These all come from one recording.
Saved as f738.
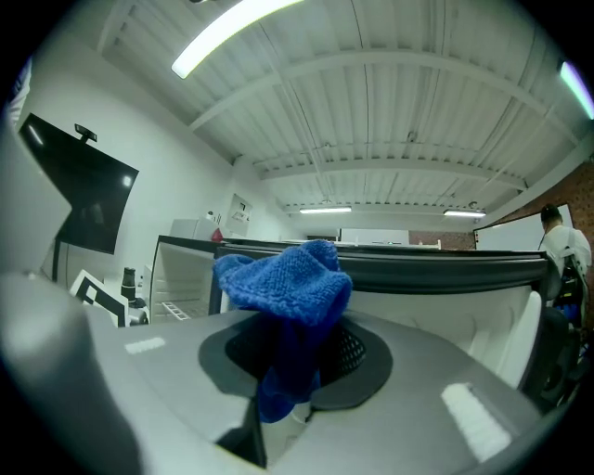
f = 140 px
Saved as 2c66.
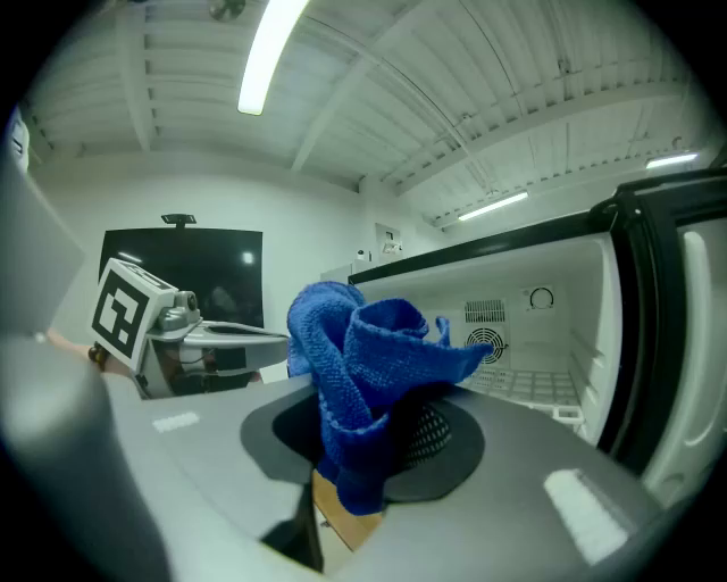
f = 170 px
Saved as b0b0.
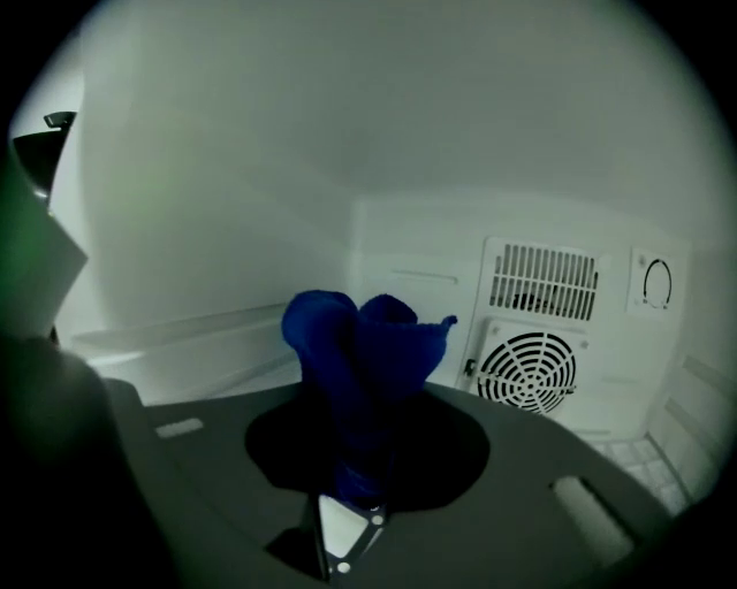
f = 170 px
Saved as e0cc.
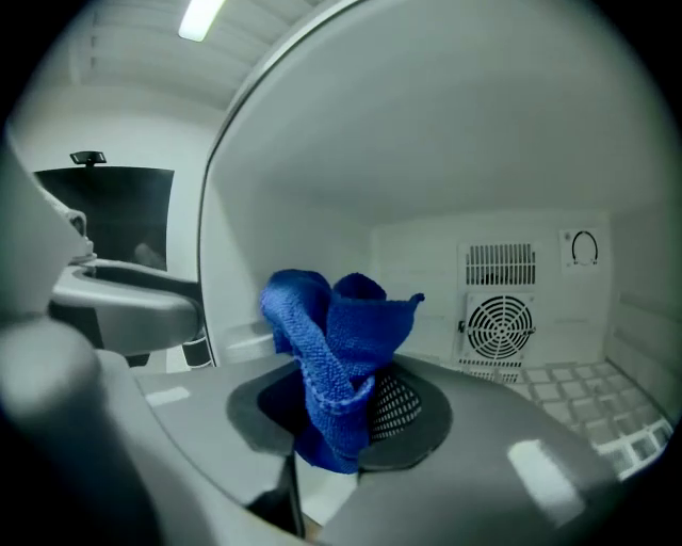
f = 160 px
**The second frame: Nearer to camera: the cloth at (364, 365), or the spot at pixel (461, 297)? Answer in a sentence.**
Of the cloth at (364, 365) and the spot at pixel (461, 297), the camera is closer to the cloth at (364, 365).

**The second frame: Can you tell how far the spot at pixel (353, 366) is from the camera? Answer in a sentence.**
The spot at pixel (353, 366) is at a depth of 0.2 feet.

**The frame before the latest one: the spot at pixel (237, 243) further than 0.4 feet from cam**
no

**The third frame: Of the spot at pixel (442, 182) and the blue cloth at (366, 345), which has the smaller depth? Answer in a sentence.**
From the camera's viewpoint, the closer of the spot at pixel (442, 182) and the blue cloth at (366, 345) is the blue cloth at (366, 345).

